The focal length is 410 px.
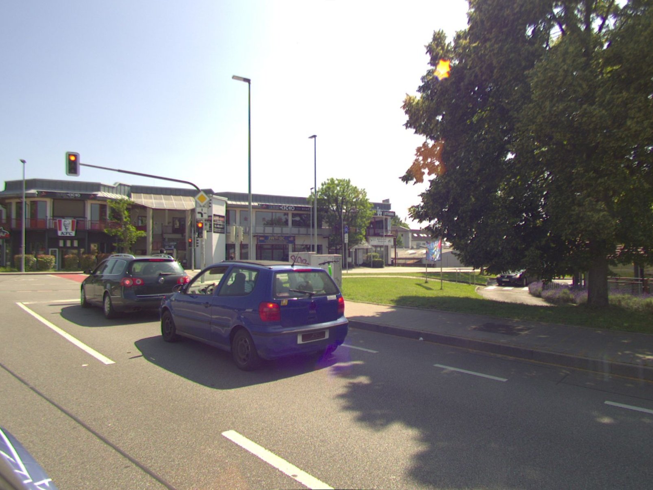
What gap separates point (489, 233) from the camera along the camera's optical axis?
10474mm

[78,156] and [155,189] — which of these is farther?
[155,189]

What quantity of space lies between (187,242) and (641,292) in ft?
135

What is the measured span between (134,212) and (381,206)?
107ft

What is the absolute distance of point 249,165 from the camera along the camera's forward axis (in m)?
18.3

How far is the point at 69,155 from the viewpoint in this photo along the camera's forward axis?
61.4 feet

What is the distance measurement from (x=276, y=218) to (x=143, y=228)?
19409 mm

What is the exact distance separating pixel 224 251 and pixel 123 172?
26775 mm

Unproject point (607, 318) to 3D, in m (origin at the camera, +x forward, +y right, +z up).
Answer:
(8.03, 5.62, -1.42)

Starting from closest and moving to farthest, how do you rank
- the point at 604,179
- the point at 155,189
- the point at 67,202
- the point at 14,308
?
the point at 604,179 → the point at 14,308 → the point at 67,202 → the point at 155,189

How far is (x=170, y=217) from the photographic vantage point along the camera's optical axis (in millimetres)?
51834

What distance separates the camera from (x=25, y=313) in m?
10.6

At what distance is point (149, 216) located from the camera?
44644mm

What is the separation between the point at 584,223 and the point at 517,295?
15512 millimetres

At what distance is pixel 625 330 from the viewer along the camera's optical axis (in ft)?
23.7

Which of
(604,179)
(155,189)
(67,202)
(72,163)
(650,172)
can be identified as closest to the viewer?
(604,179)

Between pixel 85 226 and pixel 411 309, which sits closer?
pixel 411 309

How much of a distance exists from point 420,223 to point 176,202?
4327cm

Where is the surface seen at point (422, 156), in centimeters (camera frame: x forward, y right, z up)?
(1047, 247, 221)

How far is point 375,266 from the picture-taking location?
168ft

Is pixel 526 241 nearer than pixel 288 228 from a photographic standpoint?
Yes

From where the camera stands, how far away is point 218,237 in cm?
4531

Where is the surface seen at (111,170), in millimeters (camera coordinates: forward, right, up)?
(19600, -10245, 3455)
